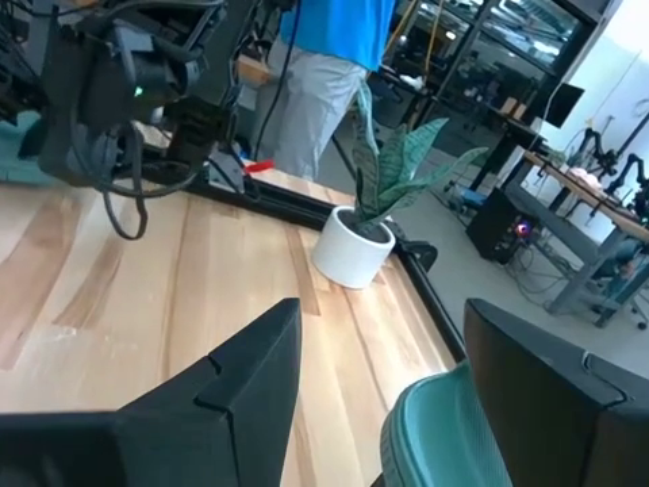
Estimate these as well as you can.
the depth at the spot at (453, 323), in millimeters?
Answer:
602 millimeters
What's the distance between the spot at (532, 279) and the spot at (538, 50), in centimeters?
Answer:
291.8 centimeters
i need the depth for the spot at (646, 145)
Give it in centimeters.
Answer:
367.2 centimeters
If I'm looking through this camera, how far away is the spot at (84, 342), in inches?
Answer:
14.1 inches
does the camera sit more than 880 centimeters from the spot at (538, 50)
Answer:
No
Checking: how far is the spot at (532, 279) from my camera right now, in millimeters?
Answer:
3451 millimeters
